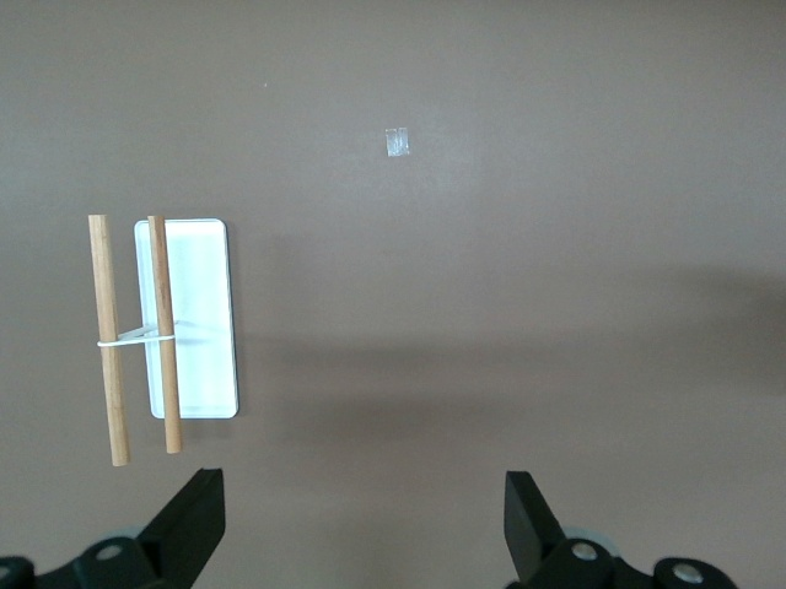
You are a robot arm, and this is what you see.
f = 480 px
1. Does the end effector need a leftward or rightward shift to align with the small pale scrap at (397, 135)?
right
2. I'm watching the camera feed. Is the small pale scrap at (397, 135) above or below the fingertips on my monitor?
above
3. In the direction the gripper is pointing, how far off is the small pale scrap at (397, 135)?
392 mm
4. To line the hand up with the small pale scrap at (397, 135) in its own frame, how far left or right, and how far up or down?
10 mm to the right; 214 mm up
